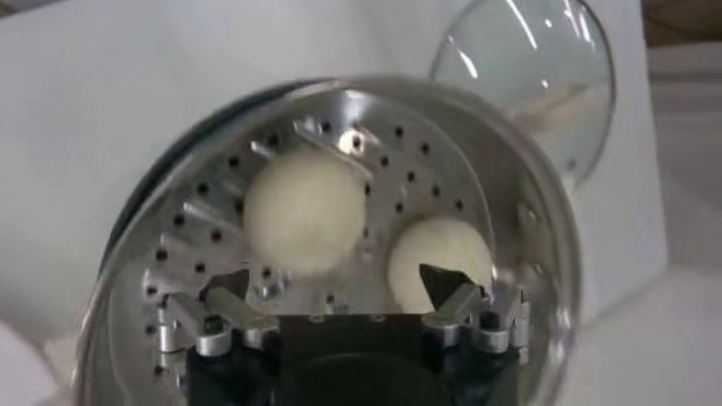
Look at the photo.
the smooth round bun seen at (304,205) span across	7 cm
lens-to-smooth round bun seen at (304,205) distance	24 cm
